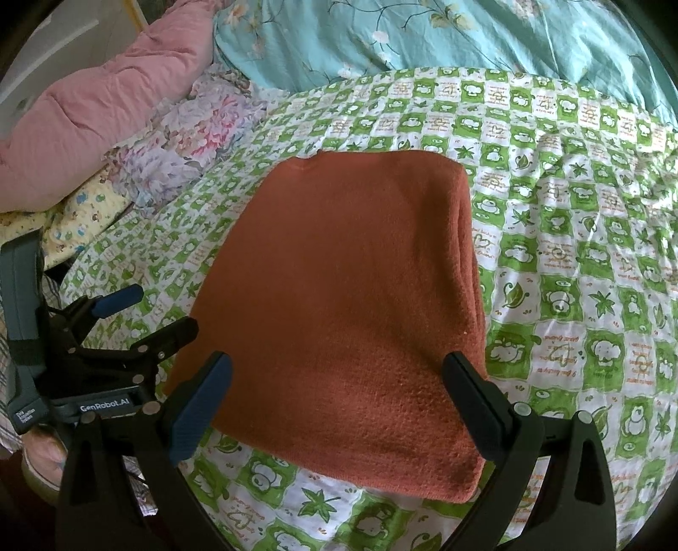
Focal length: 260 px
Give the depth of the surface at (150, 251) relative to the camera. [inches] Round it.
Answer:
16
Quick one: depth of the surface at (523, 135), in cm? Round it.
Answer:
26
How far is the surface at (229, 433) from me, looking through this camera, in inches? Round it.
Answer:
6
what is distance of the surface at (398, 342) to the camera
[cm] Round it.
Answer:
15
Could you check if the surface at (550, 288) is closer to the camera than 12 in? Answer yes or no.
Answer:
yes
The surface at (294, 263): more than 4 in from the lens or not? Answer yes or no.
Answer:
yes
